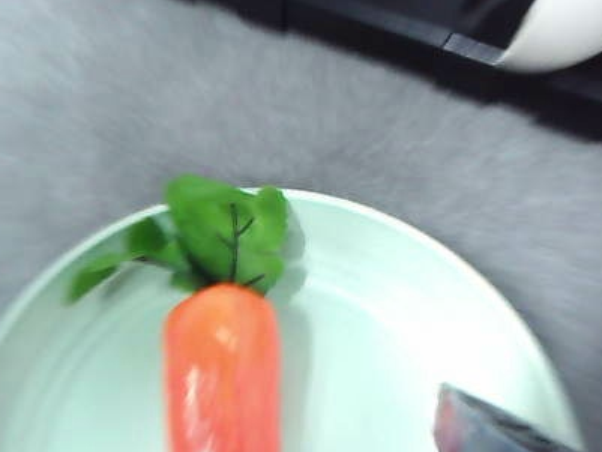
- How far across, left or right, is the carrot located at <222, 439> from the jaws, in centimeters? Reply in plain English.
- I need to move sideways to line up with the carrot located at <222, 439>, and the move is 0.6 cm to the right.
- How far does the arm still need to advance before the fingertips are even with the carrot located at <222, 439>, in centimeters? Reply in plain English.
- The axial distance from the jaws to the carrot located at <222, 439> is 5.6 cm.
